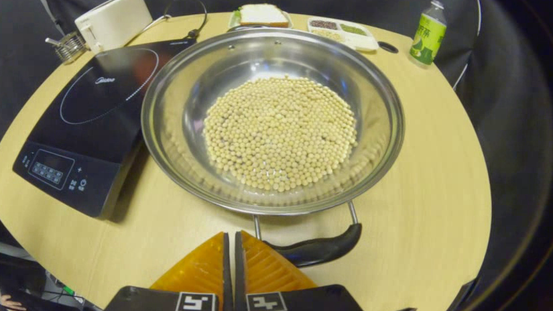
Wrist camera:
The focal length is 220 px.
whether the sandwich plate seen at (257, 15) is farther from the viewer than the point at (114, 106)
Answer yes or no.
yes
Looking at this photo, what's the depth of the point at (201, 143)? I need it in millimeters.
231 mm
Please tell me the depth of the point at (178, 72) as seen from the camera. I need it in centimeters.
22.4 cm
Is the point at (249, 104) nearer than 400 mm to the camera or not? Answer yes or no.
yes
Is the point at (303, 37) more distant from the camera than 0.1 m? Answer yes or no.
yes
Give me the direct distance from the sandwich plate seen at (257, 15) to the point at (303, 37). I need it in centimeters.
25.2 cm
